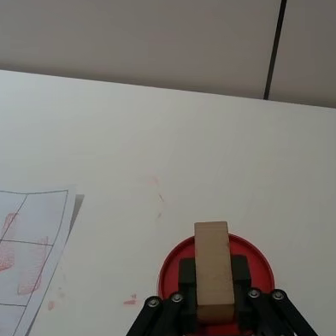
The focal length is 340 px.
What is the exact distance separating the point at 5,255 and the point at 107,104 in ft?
0.53

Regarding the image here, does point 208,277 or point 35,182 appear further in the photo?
point 35,182

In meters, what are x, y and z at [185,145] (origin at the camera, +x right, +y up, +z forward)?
(0.015, 0.019, 0.287)

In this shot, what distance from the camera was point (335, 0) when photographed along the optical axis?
0.25m

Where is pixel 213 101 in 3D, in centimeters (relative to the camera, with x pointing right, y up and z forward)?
(4.4, 6.3, 32.0)

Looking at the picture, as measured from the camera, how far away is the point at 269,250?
218 mm

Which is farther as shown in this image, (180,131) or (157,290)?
(180,131)

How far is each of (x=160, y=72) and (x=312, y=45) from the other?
145mm

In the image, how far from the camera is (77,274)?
0.21 meters

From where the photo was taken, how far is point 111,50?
1.110 ft

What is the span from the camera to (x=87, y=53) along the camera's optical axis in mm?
348

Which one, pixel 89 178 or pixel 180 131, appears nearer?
pixel 89 178

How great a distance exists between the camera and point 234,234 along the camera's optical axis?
23.1 centimetres

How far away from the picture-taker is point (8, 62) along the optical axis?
378mm

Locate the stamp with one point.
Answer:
(213, 269)

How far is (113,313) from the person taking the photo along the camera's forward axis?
194 mm

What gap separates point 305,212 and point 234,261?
0.10 metres

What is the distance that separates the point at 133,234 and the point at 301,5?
221 mm
